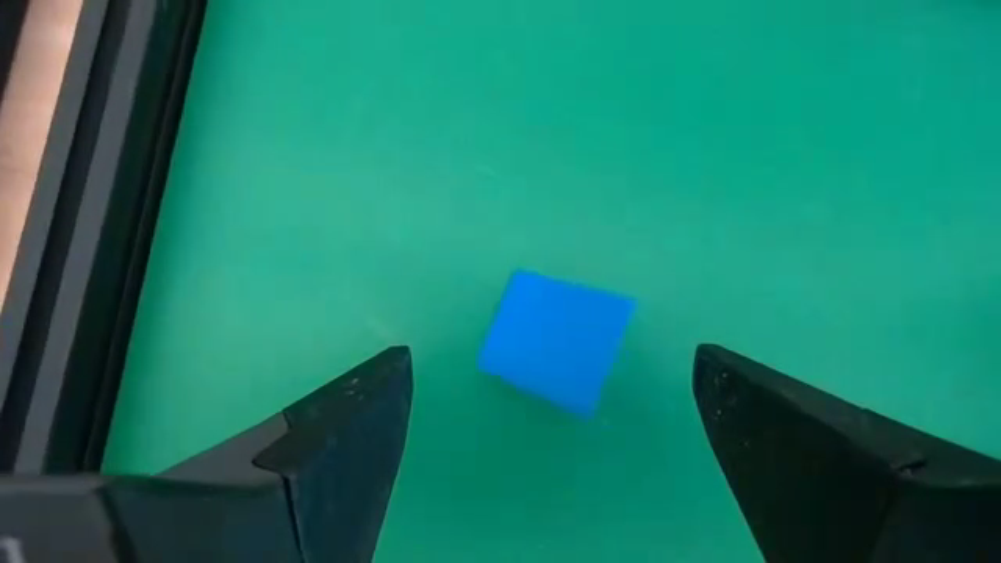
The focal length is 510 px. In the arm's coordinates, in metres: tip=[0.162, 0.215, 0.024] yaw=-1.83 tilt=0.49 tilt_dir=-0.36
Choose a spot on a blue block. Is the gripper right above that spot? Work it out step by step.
Blue block: at (554, 340)
Where the gripper would land: (541, 372)
Offset right in the picture ≈ 0.004 m
Offset up in the picture ≈ 0.008 m
Picture right, in the arm's axes = (cos(yaw), sin(yaw)) = (cos(-1.83), sin(-1.83)) = (-0.256, -0.967)
Picture up, in the arm's axes = (-sin(yaw), cos(yaw)) = (0.967, -0.256)
Move = offset right · picture right + offset up · picture up = 0.004 · (-0.256, -0.967) + 0.008 · (0.967, -0.256) = (0.007, -0.006) m
New position = tip + move = (0.162, 0.215) + (0.007, -0.006) = (0.169, 0.209) m
Length of the move = √(0.007² + (-0.006)²) = 0.009 m
Lined up (within 0.02 m)? 0.009 < 0.02, so yes
